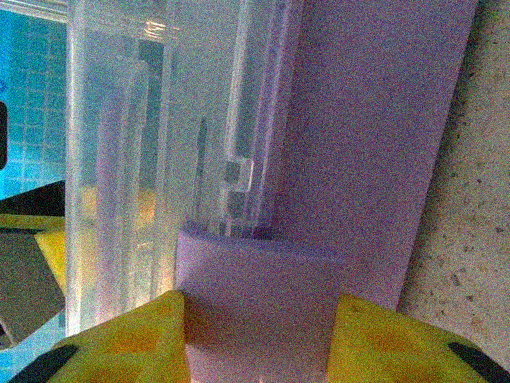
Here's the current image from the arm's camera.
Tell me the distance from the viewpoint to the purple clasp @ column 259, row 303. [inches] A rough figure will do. 3 inches
